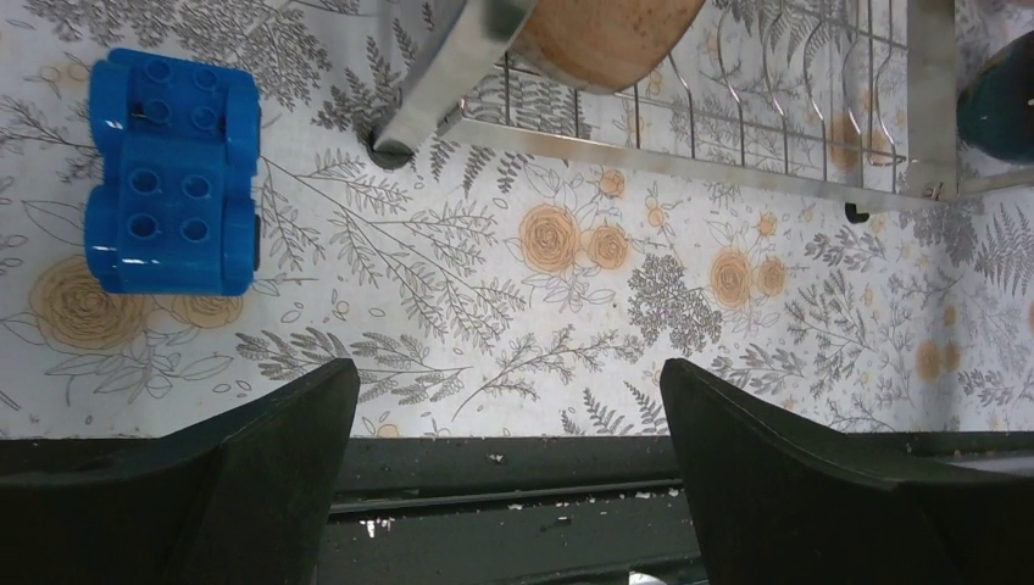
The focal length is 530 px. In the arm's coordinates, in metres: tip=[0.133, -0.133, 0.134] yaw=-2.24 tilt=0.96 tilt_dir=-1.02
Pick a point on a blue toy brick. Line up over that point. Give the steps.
Blue toy brick: at (173, 109)
Spot straight below the gripper: (401, 336)
Offset right in the image ~ -0.097 m
Offset up in the image ~ 0.093 m
Image right, in the arm's axes = (cos(yaw), sin(yaw)) = (cos(-2.24), sin(-2.24)) = (-0.620, -0.784)
Image up, in the arm's axes = (-sin(yaw), cos(yaw)) = (0.784, -0.620)
Move = offset right * image right + offset up * image up = -0.097 * (-0.620, -0.784) + 0.093 * (0.784, -0.620) = (0.133, 0.018) m
Target = tip + move = (0.133, -0.133) + (0.133, 0.018) = (0.266, -0.115) m
Distance to move = sqrt(0.133**2 + 0.018**2) = 0.134 m
Lined up before moving (within 0.02 m)? 0.134 >= 0.02, so no
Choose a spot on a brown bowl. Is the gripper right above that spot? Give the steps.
Brown bowl: at (594, 43)
Spot straight below the gripper: (401, 336)
Offset right in the image ~ 0.040 m
Offset up in the image ~ 0.108 m
Image right, in the arm's axes = (cos(yaw), sin(yaw)) = (cos(-2.24), sin(-2.24)) = (-0.620, -0.784)
Image up, in the arm's axes = (-sin(yaw), cos(yaw)) = (0.784, -0.620)
Move = offset right * image right + offset up * image up = 0.040 * (-0.620, -0.784) + 0.108 * (0.784, -0.620) = (0.060, -0.098) m
Target = tip + move = (0.133, -0.133) + (0.060, -0.098) = (0.193, -0.231) m
Distance to move = sqrt(0.060**2 + (-0.098)**2) = 0.115 m
Lined up (within 0.02 m)? 0.115 >= 0.02, so no
